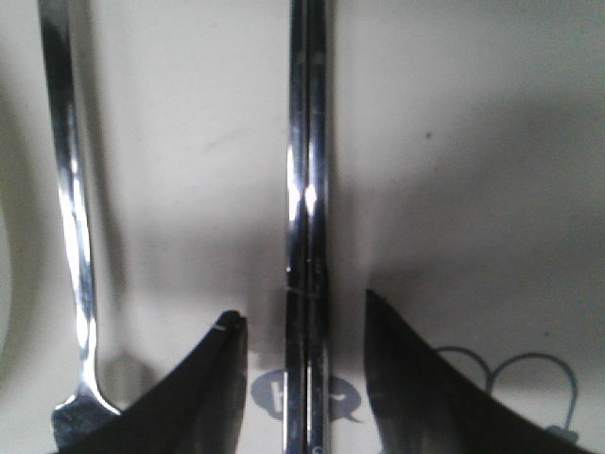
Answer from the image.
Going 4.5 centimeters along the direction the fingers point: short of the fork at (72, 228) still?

no

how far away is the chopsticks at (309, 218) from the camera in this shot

about 12.1 centimeters

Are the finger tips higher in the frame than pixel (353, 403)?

yes

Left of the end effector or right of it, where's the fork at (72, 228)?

left

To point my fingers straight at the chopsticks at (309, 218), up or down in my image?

up

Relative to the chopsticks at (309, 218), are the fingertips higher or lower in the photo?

lower

